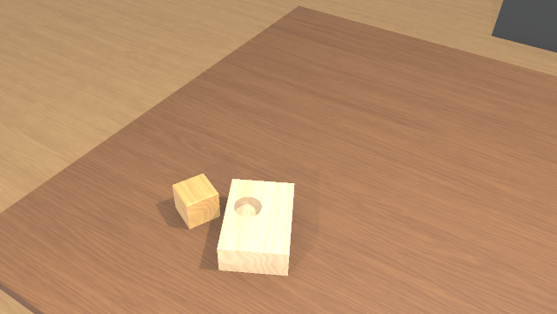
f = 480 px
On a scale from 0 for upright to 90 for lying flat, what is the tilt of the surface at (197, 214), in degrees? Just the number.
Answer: 0
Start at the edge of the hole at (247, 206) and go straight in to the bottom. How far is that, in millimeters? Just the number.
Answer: 15
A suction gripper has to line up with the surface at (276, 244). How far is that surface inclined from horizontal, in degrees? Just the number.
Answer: 0
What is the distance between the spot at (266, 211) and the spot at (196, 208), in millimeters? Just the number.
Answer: 98
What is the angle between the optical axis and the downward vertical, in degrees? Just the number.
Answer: 49
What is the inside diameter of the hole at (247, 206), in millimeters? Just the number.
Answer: 38
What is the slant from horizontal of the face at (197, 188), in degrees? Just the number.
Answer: 0
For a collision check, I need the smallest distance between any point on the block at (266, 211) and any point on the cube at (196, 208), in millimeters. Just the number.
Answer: 14
